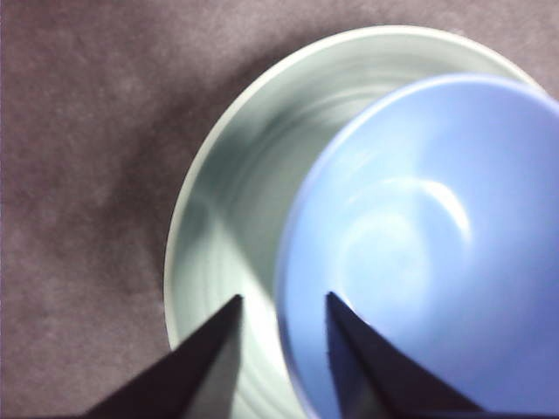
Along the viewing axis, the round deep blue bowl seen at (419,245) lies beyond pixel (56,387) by 1.2 in.
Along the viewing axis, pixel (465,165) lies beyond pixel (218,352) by 3.0 in.
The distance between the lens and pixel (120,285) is 6.3 in.
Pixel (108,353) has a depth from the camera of 6.2 in.
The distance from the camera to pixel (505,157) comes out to 6.2 in.
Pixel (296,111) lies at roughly 6.5 in from the camera.
